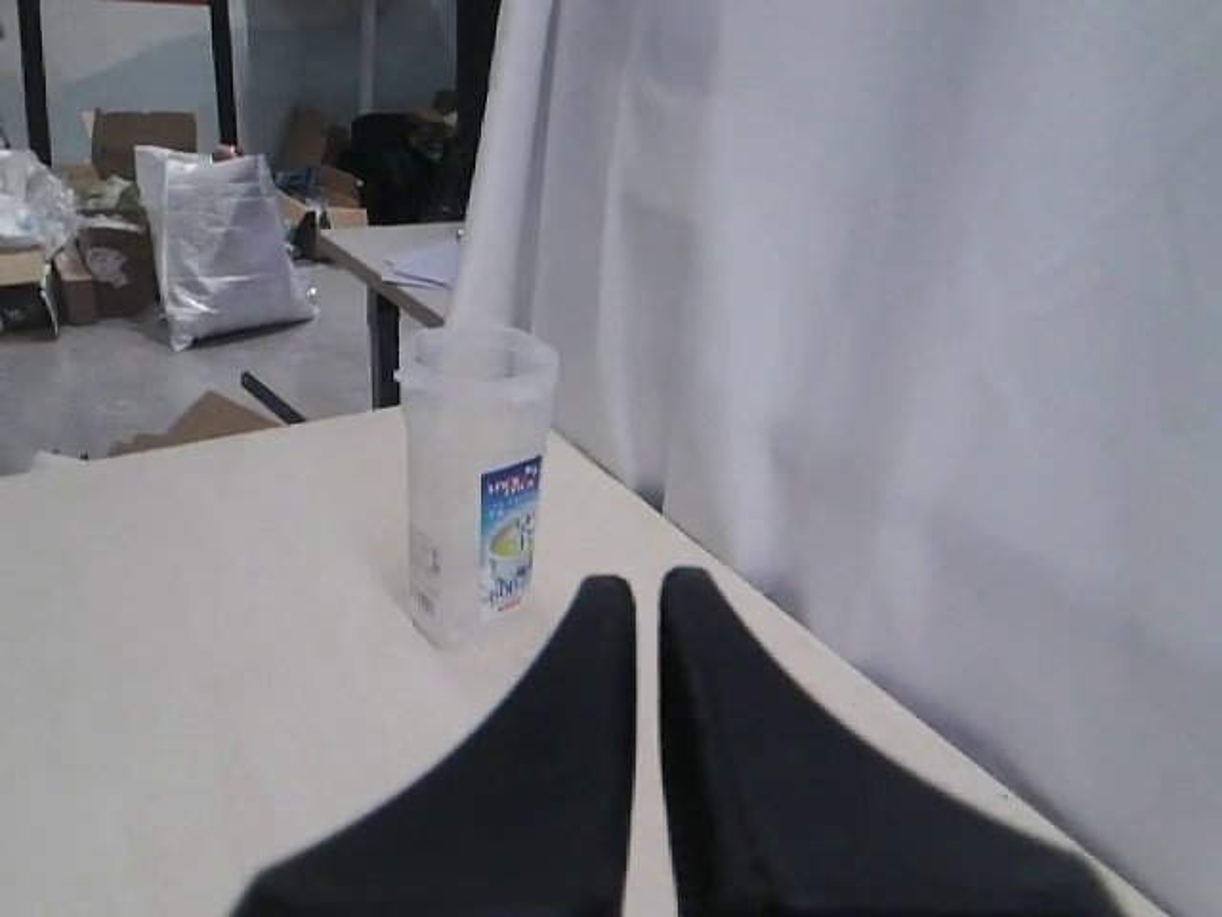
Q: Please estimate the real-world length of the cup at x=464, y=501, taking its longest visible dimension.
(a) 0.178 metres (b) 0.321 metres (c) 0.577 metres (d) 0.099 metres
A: a
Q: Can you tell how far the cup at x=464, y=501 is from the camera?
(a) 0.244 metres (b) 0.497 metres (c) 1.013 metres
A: b
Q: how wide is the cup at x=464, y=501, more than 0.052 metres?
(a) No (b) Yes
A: b
